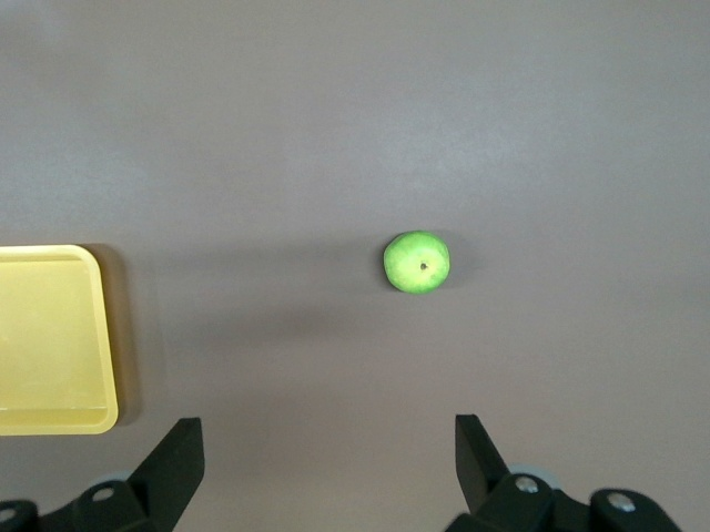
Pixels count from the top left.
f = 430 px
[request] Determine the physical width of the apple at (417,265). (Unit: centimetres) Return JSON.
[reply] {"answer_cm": 7.6}
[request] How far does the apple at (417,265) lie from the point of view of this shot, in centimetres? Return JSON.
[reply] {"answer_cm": 49.0}
